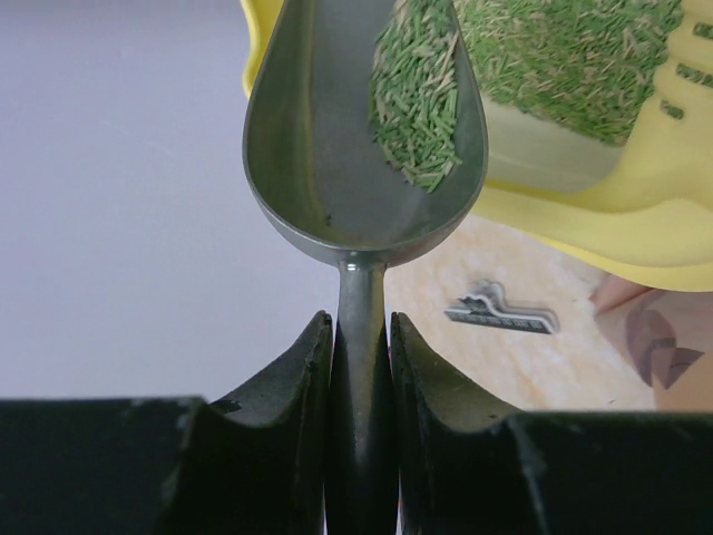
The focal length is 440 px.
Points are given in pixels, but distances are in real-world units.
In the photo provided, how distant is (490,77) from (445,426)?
30.7 cm

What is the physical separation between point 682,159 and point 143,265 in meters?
0.549

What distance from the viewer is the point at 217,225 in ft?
1.878

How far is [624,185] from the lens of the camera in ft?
0.537

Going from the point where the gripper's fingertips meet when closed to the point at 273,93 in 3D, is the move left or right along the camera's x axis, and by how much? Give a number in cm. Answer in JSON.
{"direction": "left", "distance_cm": 3.5}

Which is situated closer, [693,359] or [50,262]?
[693,359]

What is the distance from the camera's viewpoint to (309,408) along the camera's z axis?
83 mm

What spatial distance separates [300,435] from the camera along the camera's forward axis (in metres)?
0.072

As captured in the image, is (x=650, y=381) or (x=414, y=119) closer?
(x=414, y=119)

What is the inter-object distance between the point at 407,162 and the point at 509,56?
17.0cm

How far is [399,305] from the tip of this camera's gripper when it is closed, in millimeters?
459

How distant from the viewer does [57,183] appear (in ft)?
1.644

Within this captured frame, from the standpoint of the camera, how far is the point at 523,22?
0.267 m

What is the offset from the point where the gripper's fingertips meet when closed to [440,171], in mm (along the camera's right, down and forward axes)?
(29, -56, 17)

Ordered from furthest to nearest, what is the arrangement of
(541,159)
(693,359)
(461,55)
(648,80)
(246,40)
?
(246,40) → (541,159) → (648,80) → (693,359) → (461,55)

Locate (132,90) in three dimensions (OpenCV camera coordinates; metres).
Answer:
(-0.283, -0.218, 0.530)

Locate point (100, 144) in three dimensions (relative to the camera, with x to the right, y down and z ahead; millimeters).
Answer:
(-314, -149, 518)

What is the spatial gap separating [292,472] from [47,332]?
0.564 meters

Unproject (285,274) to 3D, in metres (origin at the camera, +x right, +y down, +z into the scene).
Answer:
(-0.106, 0.009, 0.608)

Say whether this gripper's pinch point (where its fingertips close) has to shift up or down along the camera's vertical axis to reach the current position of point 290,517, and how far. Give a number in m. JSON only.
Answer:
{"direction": "down", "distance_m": 0.020}

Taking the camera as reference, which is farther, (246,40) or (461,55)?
(246,40)

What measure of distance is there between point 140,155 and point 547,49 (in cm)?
47.4

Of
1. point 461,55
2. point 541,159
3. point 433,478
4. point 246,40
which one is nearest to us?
point 433,478

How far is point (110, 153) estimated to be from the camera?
1.712 feet

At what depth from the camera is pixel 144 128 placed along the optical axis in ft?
1.757

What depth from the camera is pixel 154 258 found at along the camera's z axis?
544mm

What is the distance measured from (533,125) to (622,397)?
0.209m
